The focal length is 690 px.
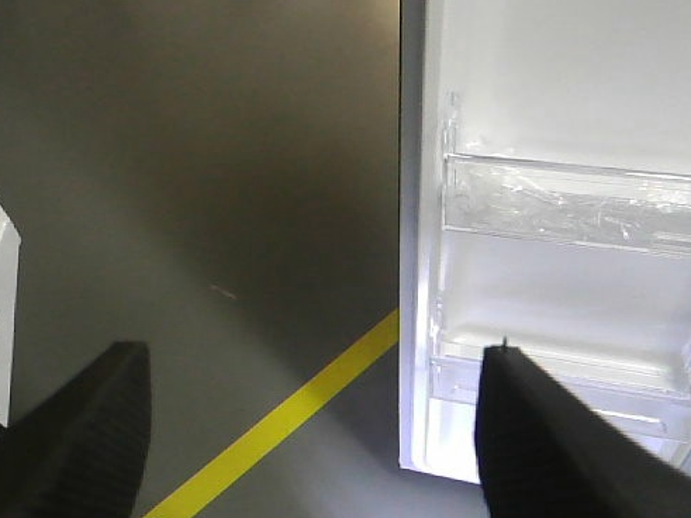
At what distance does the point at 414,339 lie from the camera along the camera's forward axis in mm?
777

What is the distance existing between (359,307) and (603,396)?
0.671m

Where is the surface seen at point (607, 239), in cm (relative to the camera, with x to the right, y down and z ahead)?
(20.5, -1.5, 55.8)

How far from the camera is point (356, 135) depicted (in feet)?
5.810

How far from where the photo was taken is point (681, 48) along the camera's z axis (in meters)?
0.501

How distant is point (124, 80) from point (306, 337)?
1.135 m

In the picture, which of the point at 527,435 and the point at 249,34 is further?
the point at 249,34

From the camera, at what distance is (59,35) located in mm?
2281

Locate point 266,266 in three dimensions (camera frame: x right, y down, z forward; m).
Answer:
(-0.170, 0.017, 1.500)

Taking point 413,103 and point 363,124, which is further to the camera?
point 363,124

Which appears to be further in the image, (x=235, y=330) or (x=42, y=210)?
(x=42, y=210)

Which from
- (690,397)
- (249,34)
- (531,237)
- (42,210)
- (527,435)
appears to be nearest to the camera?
(527,435)

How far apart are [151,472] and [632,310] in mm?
847

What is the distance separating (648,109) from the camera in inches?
21.47

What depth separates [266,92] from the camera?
1.936 m

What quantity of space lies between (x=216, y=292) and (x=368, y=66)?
0.870 meters

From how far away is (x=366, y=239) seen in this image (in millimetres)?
1529

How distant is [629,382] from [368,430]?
1.793 ft

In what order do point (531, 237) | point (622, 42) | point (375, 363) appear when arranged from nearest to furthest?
1. point (622, 42)
2. point (531, 237)
3. point (375, 363)

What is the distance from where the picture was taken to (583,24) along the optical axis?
19.63 inches

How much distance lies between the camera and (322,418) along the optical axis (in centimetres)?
124.9

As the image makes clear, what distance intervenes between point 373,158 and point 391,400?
67.0 cm

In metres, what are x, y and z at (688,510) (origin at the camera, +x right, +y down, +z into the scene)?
(0.036, 0.026, 0.076)
